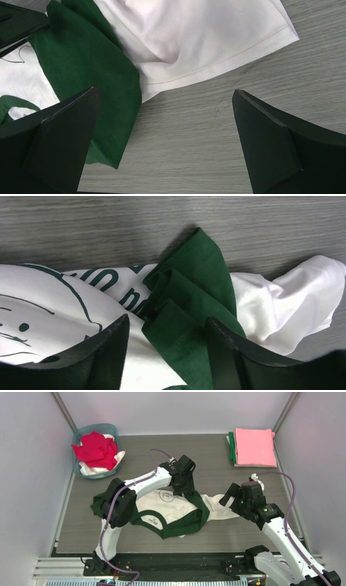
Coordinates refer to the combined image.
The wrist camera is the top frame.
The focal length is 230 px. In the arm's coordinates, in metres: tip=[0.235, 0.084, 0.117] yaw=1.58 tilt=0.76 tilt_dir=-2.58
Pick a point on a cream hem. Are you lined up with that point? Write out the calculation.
Cream hem: pixel (203, 13)
Spot straight below the gripper: (205, 65)
Offset right in the image ≈ -0.008 m
Offset up in the image ≈ 0.048 m
Image right, in the arm's axes = (cos(yaw), sin(yaw)) = (cos(1.58), sin(1.58)) = (-0.009, 1.000)
Image up, in the arm's axes = (-sin(yaw), cos(yaw)) = (-1.000, -0.009)
Move = offset right × image right + offset up × image up = -0.008 × (-0.009, 1.000) + 0.048 × (-1.000, -0.009) = (-0.048, -0.008) m
Goal = tip + move = (0.235, 0.084) + (-0.048, -0.008) = (0.187, 0.076) m
Length of the move = √((-0.048)² + (-0.008)²) = 0.049 m
Lined up (within 0.02 m)? 0.049 ≥ 0.02, so no
